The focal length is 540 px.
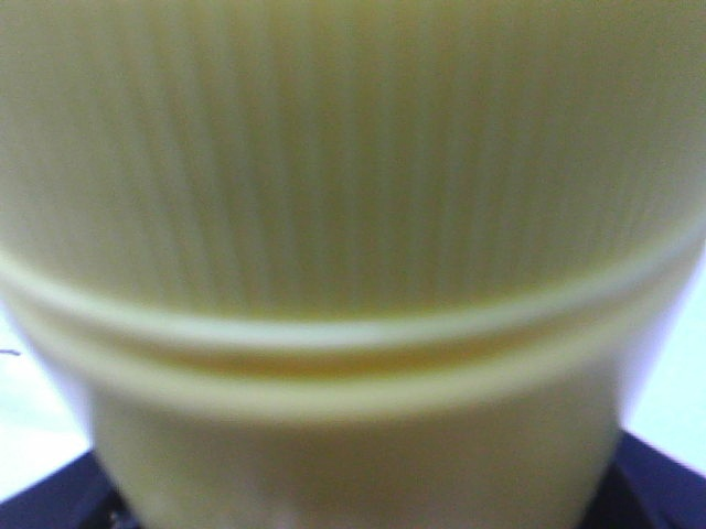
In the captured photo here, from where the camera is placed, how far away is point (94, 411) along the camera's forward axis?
0.406 ft

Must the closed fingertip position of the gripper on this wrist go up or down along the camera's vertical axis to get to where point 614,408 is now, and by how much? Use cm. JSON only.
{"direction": "down", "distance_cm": 4.3}

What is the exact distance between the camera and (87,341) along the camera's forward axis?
0.474 ft

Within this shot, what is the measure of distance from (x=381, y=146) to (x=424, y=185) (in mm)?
15

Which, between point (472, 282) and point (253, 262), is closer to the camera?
point (253, 262)

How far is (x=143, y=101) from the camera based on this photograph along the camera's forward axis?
0.108 meters

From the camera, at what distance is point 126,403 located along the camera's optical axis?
12.4 centimetres

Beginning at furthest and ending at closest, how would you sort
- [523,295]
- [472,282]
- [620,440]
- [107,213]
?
[523,295] > [472,282] > [107,213] > [620,440]

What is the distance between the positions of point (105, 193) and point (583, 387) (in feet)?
0.666

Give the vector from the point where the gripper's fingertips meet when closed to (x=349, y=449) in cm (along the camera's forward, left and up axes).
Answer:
(-1.1, 0.3, -0.6)

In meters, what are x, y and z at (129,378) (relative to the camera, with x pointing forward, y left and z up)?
(0.132, 0.053, -0.031)

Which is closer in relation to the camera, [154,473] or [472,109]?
[154,473]

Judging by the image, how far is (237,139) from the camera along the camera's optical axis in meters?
0.110

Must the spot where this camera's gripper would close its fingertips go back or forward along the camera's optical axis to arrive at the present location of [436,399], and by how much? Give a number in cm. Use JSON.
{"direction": "back", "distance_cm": 2.3}

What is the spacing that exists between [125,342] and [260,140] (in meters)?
0.068

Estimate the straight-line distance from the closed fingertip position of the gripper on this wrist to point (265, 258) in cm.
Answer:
4.0

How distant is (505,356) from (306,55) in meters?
0.106

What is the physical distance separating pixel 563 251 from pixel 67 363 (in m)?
0.148

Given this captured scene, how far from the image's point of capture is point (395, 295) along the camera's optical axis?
0.142 metres

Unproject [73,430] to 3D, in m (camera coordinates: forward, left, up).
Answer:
(0.196, 0.099, -0.064)

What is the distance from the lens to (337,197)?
120 mm

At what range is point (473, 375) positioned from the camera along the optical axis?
0.477ft

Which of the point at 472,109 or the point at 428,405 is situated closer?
the point at 428,405

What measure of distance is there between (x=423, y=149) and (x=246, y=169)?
0.038 meters

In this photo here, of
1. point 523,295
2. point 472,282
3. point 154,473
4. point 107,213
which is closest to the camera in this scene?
point 154,473

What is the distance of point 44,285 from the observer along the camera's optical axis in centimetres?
14.8

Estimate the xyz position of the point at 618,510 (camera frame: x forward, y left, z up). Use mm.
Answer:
(62, -30, -29)
